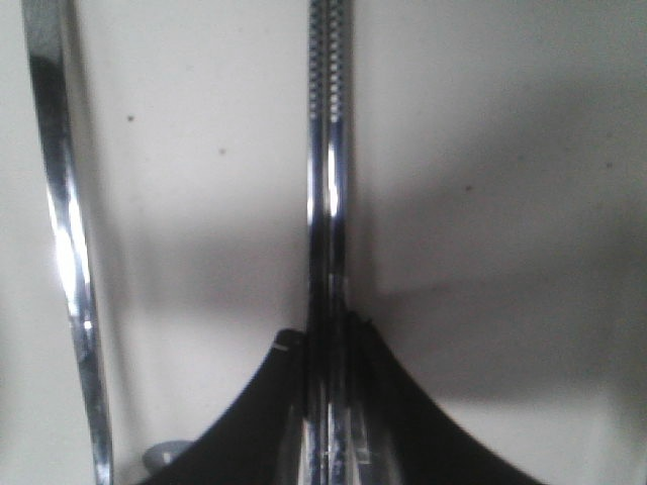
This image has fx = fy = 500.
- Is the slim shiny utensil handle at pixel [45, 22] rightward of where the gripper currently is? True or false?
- False.
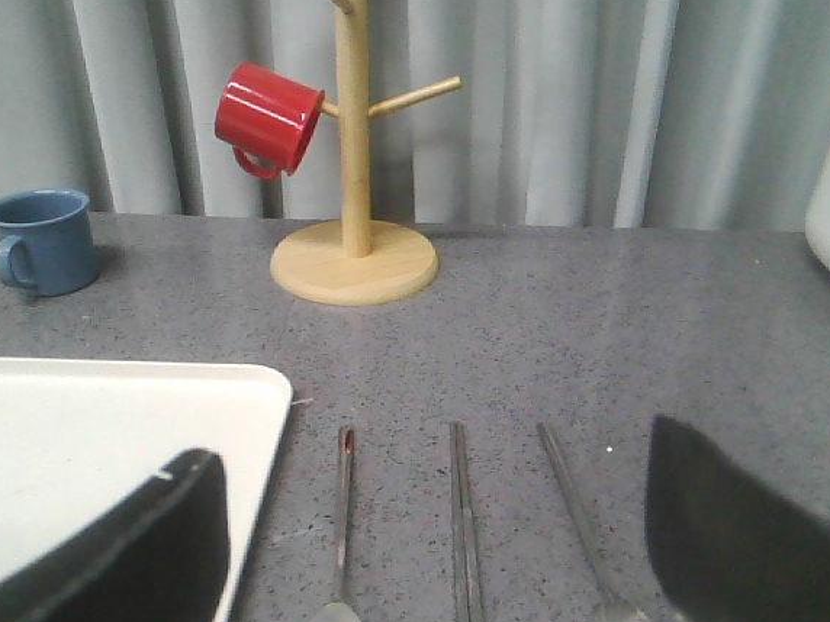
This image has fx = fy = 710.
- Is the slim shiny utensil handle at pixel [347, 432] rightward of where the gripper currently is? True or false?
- False.
